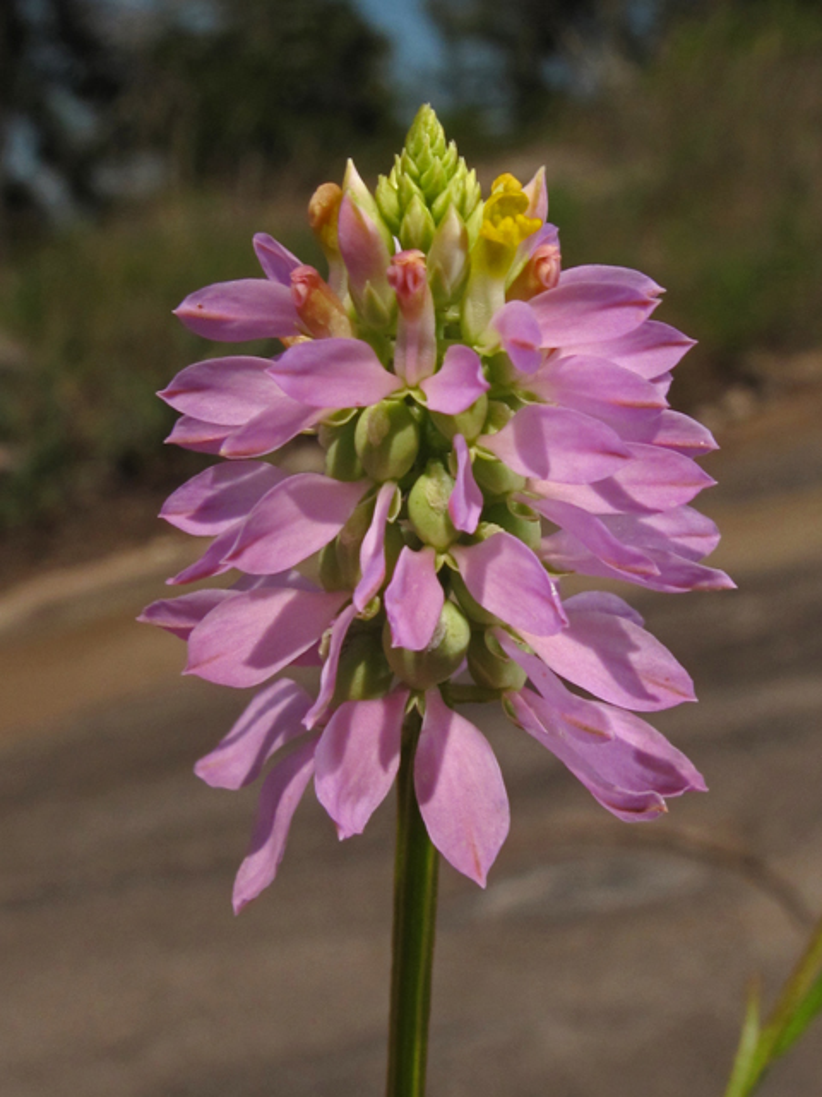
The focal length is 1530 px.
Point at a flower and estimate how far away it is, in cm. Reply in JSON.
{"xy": [437, 513], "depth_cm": 6.0}
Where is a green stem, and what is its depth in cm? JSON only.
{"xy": [410, 933], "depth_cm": 5.7}
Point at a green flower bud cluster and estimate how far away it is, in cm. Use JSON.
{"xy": [427, 185], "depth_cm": 6.4}
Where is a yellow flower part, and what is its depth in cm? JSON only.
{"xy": [504, 223], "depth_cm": 6.1}
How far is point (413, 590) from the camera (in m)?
0.057
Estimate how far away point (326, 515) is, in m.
0.061
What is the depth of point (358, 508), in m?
0.062
